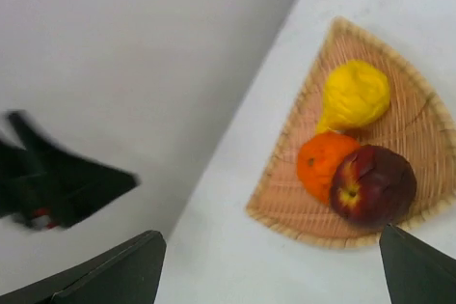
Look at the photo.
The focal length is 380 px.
The estimated width of the dark apple is 6.3 centimeters.
The round orange plastic fruit @ column 322, row 154 and the dark apple @ column 373, row 189 sit about 7.5 centimeters from each other.
From the lens, the round orange plastic fruit is about 33.9 centimeters away.
The dark apple has a depth from the camera of 27.8 centimeters.
The distance between the lens and the fruit bowl is 34.4 centimeters.
